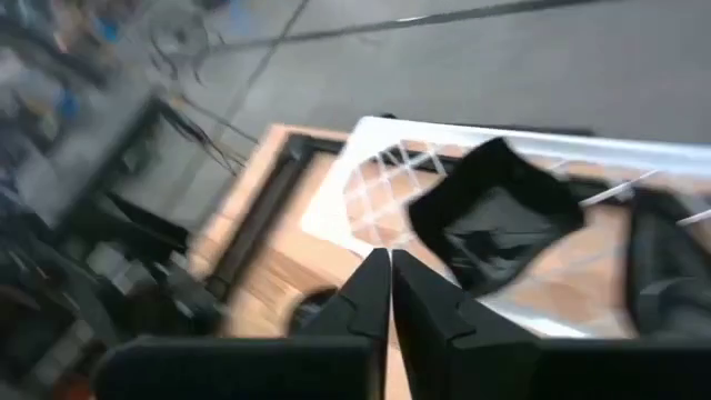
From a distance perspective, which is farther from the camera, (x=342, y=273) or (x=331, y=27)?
(x=331, y=27)

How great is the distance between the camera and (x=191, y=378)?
0.04 m

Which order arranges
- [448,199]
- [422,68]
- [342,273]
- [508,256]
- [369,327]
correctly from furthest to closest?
[422,68] → [342,273] → [448,199] → [508,256] → [369,327]

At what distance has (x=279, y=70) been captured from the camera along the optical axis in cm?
265.5

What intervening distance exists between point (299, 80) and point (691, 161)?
2.42 meters

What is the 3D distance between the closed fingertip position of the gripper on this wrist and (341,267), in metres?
0.41

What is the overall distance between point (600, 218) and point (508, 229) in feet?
0.63

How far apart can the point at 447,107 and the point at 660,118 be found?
76.9cm

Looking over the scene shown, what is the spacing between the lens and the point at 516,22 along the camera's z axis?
1.69 metres

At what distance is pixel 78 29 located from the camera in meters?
3.28

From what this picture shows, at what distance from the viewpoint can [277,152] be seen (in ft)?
2.33

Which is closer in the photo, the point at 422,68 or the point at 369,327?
the point at 369,327

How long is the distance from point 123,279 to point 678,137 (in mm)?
1467

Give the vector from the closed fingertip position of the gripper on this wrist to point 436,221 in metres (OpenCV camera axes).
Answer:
(0.050, -0.004, 0.148)

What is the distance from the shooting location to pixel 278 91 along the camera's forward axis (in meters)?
2.49

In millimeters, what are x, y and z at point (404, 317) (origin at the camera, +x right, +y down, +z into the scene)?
(13, 28, 87)

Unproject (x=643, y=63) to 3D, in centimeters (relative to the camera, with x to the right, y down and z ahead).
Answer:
(105.1, -49.7, 127.4)

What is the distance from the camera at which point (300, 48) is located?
104.69 inches

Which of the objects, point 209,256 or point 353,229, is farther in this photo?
point 209,256

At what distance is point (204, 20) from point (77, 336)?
4.09 meters

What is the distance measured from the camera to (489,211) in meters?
0.25

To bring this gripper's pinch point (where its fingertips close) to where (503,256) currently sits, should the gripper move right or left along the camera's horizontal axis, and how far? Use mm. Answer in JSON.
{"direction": "right", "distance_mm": 86}

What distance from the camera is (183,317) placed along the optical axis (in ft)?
1.77

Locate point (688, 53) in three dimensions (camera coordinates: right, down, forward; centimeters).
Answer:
(114.6, -50.4, 121.0)

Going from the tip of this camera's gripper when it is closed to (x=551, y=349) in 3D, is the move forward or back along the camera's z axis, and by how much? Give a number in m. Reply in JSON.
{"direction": "back", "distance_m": 0.075}

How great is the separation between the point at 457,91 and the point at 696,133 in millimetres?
865

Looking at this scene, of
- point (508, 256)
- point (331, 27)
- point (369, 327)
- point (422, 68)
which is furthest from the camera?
point (331, 27)
